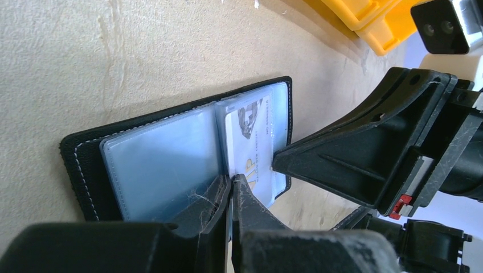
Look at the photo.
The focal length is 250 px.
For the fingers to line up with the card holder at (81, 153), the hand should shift 56 millimeters left.
